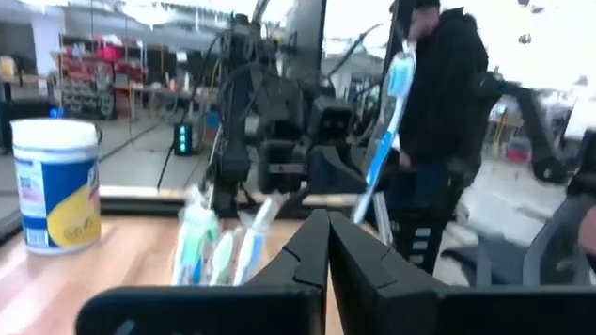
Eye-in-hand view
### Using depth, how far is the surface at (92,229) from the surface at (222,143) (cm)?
29.1 centimeters.

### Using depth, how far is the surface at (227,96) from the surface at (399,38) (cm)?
43.1 centimeters.

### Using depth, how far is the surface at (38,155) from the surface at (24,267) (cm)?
18.9 centimeters.

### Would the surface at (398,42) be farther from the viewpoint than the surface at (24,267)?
Yes.

